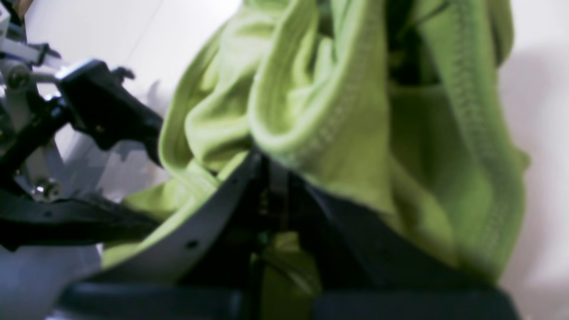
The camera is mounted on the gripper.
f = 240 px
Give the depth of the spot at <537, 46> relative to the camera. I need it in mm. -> about 87 millimeters
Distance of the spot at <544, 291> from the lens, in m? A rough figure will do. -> about 0.08 meters
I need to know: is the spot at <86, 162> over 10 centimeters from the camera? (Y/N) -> Y
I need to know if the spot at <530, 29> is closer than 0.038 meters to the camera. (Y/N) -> N
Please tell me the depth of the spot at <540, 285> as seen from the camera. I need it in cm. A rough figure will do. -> about 8 centimeters
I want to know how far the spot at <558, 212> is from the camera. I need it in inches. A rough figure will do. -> about 3 inches
